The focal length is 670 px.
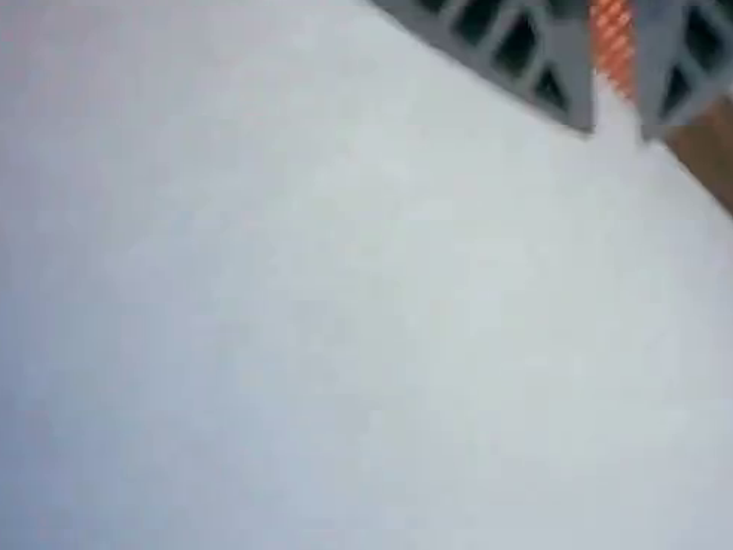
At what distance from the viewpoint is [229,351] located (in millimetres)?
179

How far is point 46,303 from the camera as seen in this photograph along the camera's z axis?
177 millimetres

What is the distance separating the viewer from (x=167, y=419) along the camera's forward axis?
17.2 centimetres

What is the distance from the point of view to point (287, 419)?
0.175m

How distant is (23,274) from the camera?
0.179 meters

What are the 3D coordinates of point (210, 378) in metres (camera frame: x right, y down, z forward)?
(-0.040, 0.026, 0.176)

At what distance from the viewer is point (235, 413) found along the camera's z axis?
0.174 metres

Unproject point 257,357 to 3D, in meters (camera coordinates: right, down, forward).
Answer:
(-0.028, 0.022, 0.179)

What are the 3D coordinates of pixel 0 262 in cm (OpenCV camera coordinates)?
(-9.4, -0.3, 17.9)

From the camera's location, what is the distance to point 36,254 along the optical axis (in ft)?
0.593

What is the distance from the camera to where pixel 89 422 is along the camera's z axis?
6.70 inches

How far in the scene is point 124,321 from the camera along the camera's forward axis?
178mm
